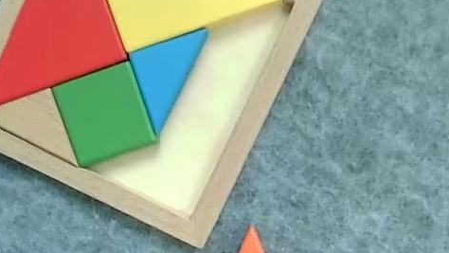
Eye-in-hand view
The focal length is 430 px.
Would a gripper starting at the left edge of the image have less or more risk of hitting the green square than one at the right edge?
more
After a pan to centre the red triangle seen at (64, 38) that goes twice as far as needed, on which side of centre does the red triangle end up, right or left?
right
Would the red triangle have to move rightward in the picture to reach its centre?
yes
